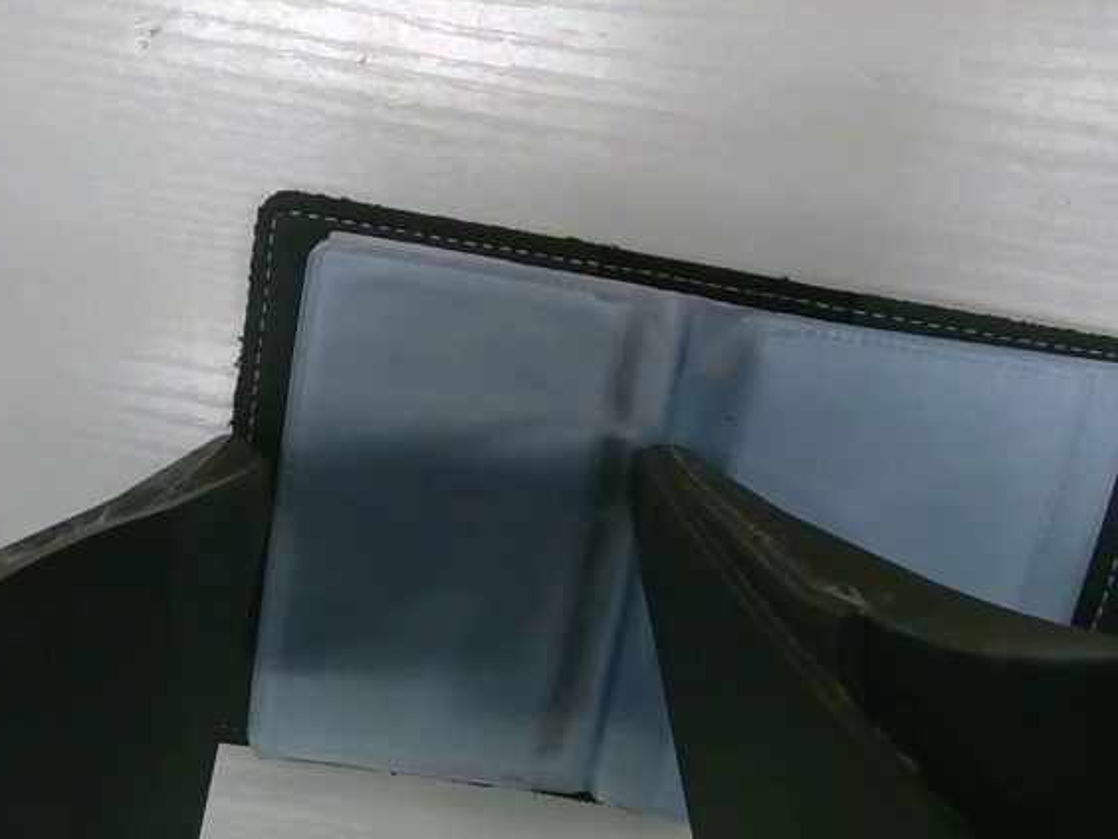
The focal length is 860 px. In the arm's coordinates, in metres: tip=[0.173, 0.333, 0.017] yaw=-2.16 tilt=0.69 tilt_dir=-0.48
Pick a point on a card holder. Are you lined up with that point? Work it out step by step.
Card holder: at (896, 461)
Spot straight below the gripper: (447, 463)
Offset right in the picture ≈ 0.078 m
Offset up in the picture ≈ 0.003 m
Picture right, in the arm's axes = (cos(yaw), sin(yaw)) = (cos(-2.16), sin(-2.16)) = (-0.556, -0.831)
Picture up, in the arm's axes = (-sin(yaw), cos(yaw)) = (0.831, -0.556)
Move = offset right * picture right + offset up * picture up = 0.078 * (-0.556, -0.831) + 0.003 * (0.831, -0.556) = (-0.041, -0.066) m
Goal = tip + move = (0.173, 0.333) + (-0.041, -0.066) = (0.132, 0.267) m
Length of the move = sqrt((-0.041)^2 + (-0.066)^2) = 0.078 m
Lined up (within 0.02 m)? 0.078 >= 0.02, so no
